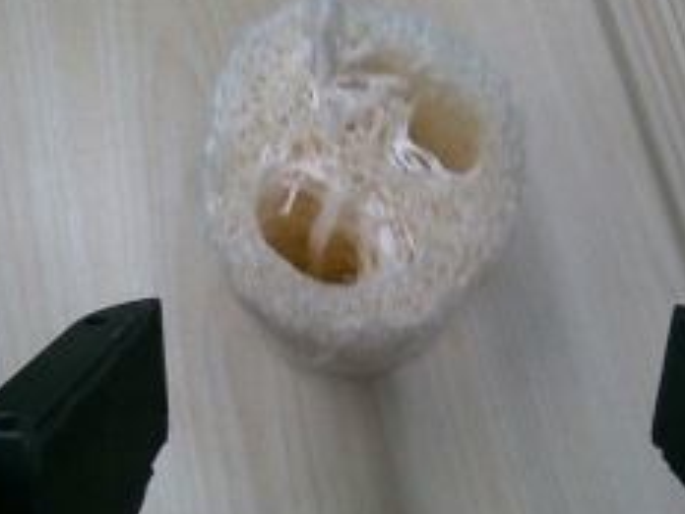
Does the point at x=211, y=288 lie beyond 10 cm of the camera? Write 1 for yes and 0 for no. 1
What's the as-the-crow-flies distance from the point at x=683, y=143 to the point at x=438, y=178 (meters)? approx. 0.124 m
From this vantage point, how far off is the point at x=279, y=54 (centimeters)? approx. 11.6 cm
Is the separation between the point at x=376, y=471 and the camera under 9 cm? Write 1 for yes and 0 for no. 0
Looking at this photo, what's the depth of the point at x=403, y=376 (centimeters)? approx. 18.5 cm
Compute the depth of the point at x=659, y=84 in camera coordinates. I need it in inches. approx. 8.0 in
